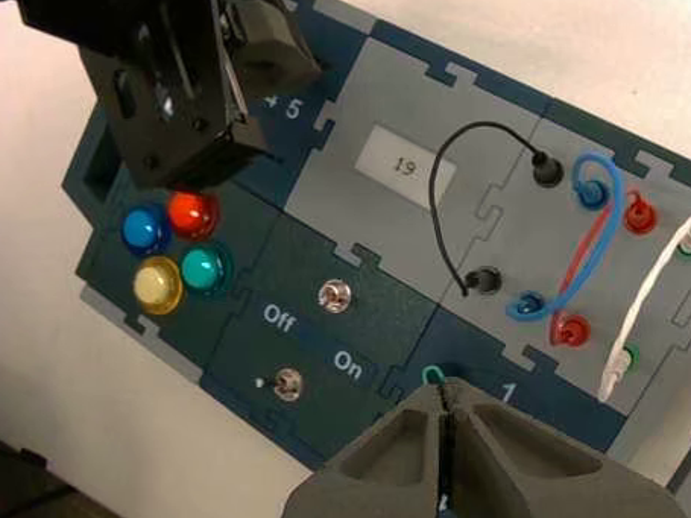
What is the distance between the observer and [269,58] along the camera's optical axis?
0.275 meters

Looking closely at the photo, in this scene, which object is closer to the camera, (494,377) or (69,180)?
(494,377)

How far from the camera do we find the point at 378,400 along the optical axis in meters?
0.319

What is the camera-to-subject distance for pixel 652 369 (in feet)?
0.873

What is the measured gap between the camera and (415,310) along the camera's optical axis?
31.3cm

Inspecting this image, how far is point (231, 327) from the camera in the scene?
0.357 meters

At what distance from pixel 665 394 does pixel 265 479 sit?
0.281 m

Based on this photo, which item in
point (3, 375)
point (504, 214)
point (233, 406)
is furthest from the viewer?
point (3, 375)

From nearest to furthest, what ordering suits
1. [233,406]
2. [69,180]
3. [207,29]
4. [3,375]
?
[207,29] < [233,406] < [69,180] < [3,375]

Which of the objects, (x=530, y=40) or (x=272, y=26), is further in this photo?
(x=530, y=40)

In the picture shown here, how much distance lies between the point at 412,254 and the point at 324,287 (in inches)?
1.94

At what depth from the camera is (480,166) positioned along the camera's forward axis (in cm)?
30.3

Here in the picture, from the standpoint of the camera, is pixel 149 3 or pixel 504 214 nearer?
pixel 149 3

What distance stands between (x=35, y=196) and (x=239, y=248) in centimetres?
27.3

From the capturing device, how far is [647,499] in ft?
0.251

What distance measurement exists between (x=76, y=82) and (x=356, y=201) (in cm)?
31.4

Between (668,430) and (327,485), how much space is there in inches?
12.53

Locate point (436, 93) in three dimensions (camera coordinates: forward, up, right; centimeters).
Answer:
(31.4, 8.0, 4.5)

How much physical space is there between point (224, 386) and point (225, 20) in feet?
0.632

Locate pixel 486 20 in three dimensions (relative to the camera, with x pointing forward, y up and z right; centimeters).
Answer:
(39.3, 14.5, 8.7)

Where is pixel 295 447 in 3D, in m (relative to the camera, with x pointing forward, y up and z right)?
(0.338, -0.099, -0.025)

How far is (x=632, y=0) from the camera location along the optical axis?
357 millimetres

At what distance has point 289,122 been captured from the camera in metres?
0.348
